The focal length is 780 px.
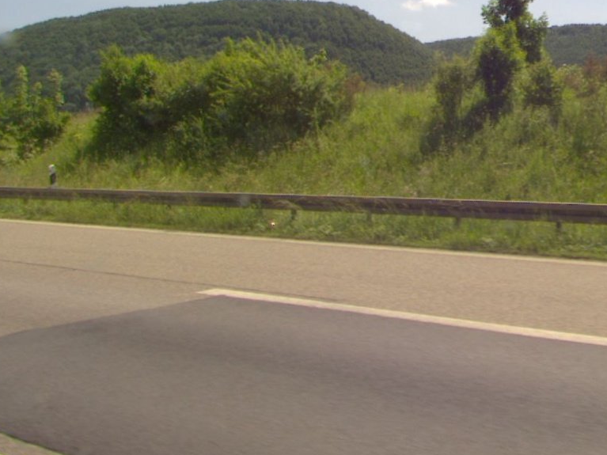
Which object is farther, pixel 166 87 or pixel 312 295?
pixel 166 87

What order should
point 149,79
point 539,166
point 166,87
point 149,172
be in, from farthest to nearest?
1. point 149,79
2. point 166,87
3. point 149,172
4. point 539,166

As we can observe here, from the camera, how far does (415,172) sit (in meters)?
18.2

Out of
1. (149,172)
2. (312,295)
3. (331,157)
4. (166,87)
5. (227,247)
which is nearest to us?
(312,295)

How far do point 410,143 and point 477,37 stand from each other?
342 centimetres

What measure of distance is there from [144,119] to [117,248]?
16.2 metres

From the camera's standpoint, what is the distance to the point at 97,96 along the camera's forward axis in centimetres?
3117

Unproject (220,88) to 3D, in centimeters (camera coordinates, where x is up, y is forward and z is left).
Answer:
(433, 2602, 258)

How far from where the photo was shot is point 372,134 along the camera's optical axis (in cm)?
2084

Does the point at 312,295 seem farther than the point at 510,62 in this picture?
No

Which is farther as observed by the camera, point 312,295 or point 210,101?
point 210,101

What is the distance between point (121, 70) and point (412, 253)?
2077 centimetres

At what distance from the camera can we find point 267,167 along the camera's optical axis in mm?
21393

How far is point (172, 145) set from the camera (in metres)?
26.3

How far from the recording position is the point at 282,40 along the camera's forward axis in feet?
80.5

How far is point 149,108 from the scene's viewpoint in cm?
2885

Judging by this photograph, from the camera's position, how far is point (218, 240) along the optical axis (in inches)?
605

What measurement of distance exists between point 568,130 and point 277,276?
942 centimetres

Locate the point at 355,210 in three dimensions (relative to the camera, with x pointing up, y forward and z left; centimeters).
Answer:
(29, 1475, -98)

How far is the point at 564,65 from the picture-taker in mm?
21315

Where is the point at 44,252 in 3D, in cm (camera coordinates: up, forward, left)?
(-35, 1400, 406)

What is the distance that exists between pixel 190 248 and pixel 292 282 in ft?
15.0

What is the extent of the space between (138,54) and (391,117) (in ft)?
42.6
